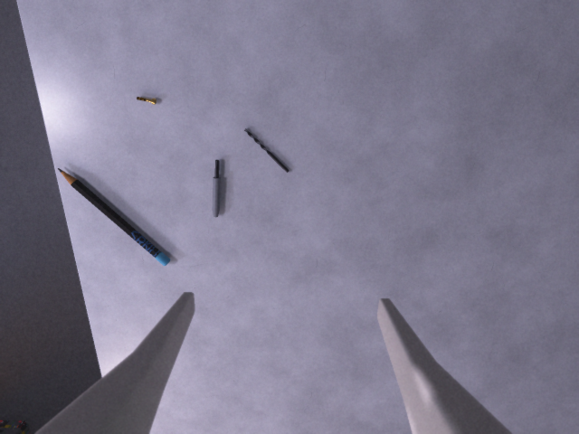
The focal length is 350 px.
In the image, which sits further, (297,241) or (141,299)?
(141,299)

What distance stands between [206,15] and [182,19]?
0.071 ft

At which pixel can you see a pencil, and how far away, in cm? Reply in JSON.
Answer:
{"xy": [116, 219], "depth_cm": 36.3}

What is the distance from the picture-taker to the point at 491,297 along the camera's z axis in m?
0.401

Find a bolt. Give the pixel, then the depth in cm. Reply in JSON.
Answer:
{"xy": [147, 99], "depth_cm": 32.6}

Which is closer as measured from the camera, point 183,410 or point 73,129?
point 73,129

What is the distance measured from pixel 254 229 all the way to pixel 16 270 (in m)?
1.465

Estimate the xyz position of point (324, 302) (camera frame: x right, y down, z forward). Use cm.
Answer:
(4.0, 9.8, 40.6)

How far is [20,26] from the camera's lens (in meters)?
1.086

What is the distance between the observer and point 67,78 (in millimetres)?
324

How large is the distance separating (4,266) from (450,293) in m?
1.634

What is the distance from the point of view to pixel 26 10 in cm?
30.6

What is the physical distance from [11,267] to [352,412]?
149.2 cm

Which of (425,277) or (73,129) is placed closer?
(73,129)

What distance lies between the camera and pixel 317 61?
317 millimetres

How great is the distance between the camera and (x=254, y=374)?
445 mm

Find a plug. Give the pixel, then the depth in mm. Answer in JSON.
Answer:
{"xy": [216, 191], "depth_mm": 353}

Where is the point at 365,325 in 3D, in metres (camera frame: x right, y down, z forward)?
(0.089, 0.127, 0.416)

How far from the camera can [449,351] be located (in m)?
0.428

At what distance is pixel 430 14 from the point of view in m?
0.303
